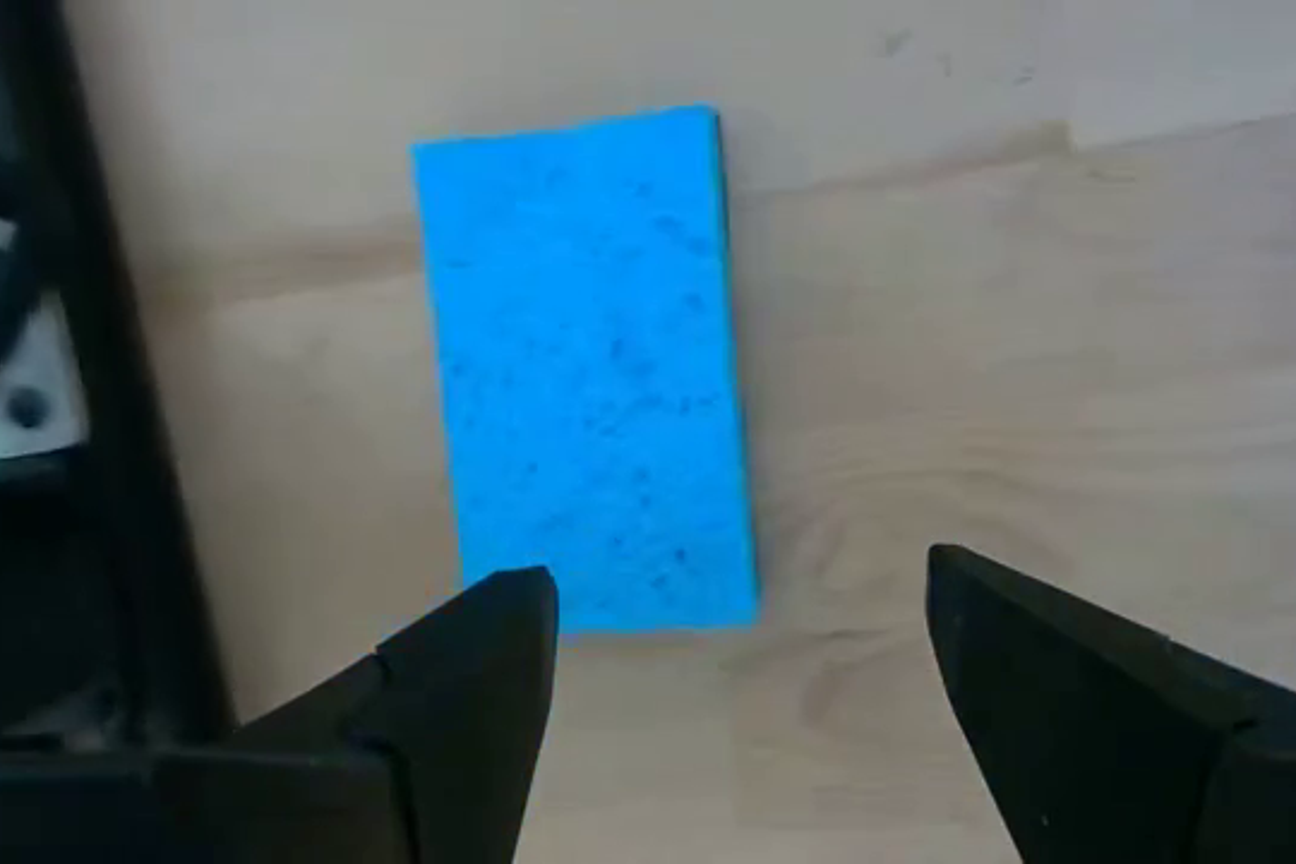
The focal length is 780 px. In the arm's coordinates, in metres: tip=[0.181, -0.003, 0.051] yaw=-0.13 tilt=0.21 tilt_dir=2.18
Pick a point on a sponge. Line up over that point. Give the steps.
Sponge: at (586, 363)
Where the gripper would land: (747, 489)
Gap right in the image ≈ -0.033 m
Gap up in the image ≈ 0.025 m
Image right, in the arm's axes = (cos(yaw), sin(yaw)) = (cos(-0.13), sin(-0.13)) = (0.992, -0.130)
Image up, in the arm's axes = (-sin(yaw), cos(yaw)) = (0.130, 0.992)
Move = gap right × image right + gap up × image up = -0.033 × (0.992, -0.130) + 0.025 × (0.130, 0.992) = (-0.029, 0.029) m
Goal = tip + move = (0.181, -0.003) + (-0.029, 0.029) = (0.152, 0.026) m
Length of the move = √((-0.029)² + 0.029²) = 0.041 m
Lined up before moving (within 0.02 m)? 0.041 ≥ 0.02, so no
